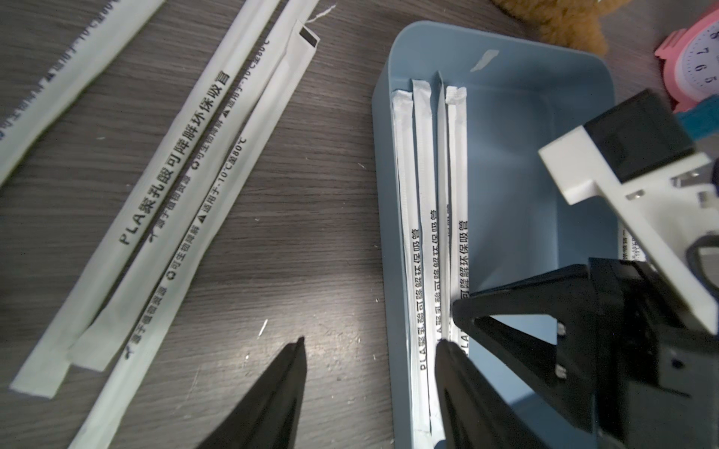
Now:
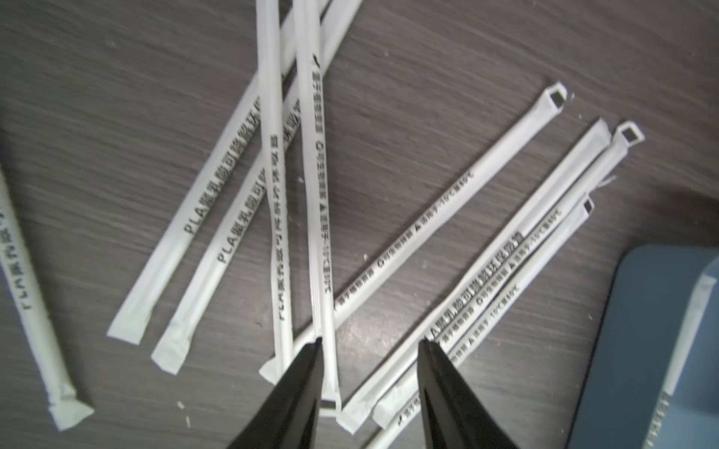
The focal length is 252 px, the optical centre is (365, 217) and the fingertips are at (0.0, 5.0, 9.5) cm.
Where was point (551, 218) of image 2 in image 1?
[259, 50]
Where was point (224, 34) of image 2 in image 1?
out of view
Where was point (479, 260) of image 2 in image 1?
[178, 115]
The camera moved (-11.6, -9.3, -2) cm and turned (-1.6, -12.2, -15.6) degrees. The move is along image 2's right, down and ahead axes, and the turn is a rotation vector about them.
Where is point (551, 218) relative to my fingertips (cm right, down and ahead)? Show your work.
Same point in image 1: (259, 50)
Lens distortion: small
Corrected for the turn = (259, 50) rotated by (1.6, 12.2, 15.6) degrees = (363, 33)
Shift in x = 363 - 551 = -188 px
Pixels from centre = 363 - 365 = -2 px
Depth = (focal length * move right - pixels from centre * move ahead) / shift = (252 * (-11.6) - (-2) * (-2)) / (-188) = (-2923.2 - 4) / (-188) = -2927.2 / (-188) = 15.6 cm
Right of the camera = (x - centre x) * depth / focal length = (551 - 365) * 15.6 / 252 = 11.5 cm
Down from the camera = (y - centre y) * depth / focal length = (218 - 217) * 15.6 / 252 = 0.1 cm
From the fingertips = (right, down, depth) - fingertips = (11.5, 0.1, 15.6) - (0.0, 5.0, 9.5) = (11.5, -4.9, 6.1) cm
Between the fingers? no
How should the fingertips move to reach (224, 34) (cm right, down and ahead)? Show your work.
Same point in image 1: out of view, so can't triangulate
Depth: about 12.4 cm
Right of the camera: about -7.0 cm
Down from the camera: about -8.5 cm
From the fingertips = (right, down, depth) - fingertips = (-7.0, -8.5, 12.4) - (0.0, 5.0, 9.5) = (-7.0, -13.5, 2.9) cm
Between the fingers? no
